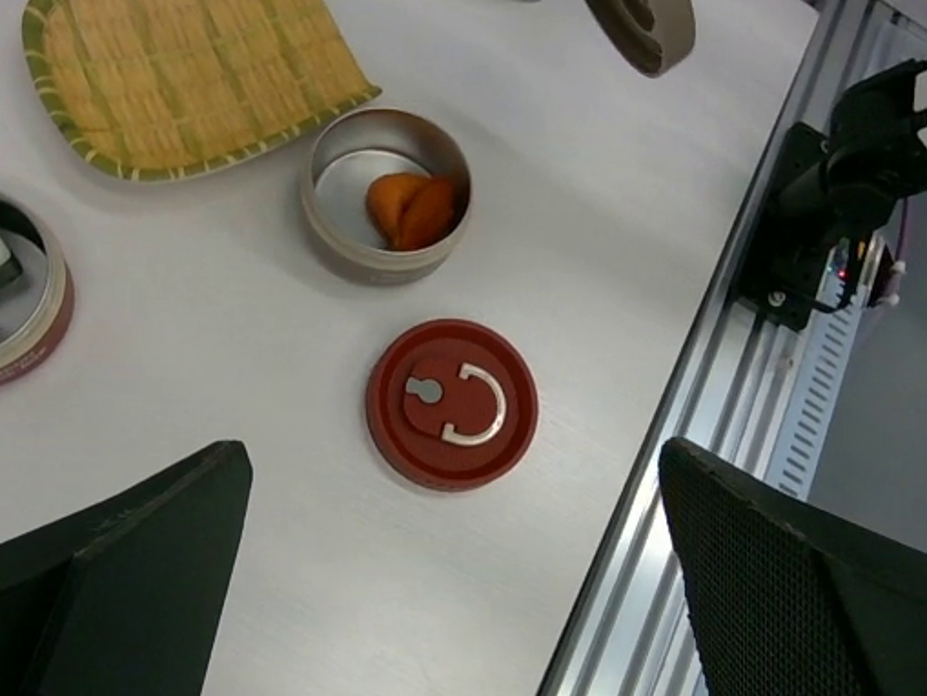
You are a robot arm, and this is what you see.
Estimate how much forward motion is left before the fingertips draw even with the round tin located at (46,317). Give it in centimetres. Format: JSON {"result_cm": 19.2}
what's the side-to-side gap from the fingers to the round tin located at (46,317)
Give it in centimetres. Format: JSON Positive means right. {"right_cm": -22.5}
Q: lateral offset of the red lid from the end effector's fingertips. Give it in centimetres. Format: JSON Use signs: + is right. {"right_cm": 0.3}
What forward advance puts the fingertips level with the red lid, in centimetres? Format: JSON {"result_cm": 20.5}
